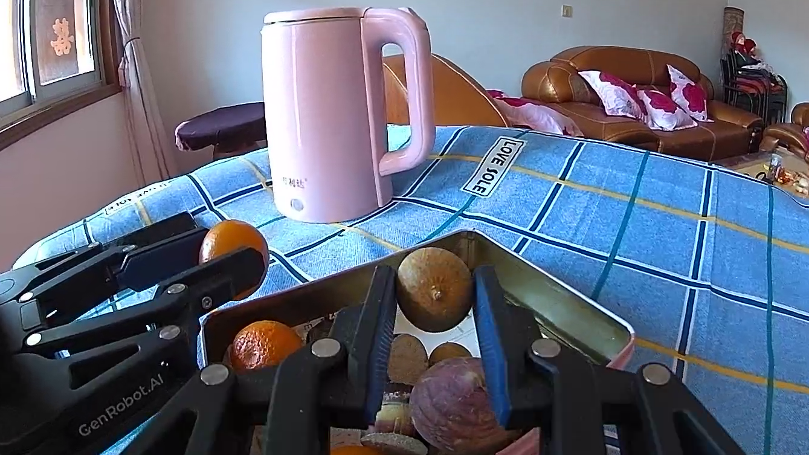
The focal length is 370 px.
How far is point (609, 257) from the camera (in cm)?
28.2
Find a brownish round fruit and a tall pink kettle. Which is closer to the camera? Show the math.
Brownish round fruit: pixel (434, 283), depth: about 11.1 cm
Tall pink kettle: pixel (330, 161), depth: about 35.6 cm
Compare the depths: 11.1 < 35.6
Closer to the camera: brownish round fruit
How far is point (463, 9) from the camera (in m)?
2.23
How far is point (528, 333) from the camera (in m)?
0.08
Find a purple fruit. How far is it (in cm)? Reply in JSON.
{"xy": [455, 420], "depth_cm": 11.8}
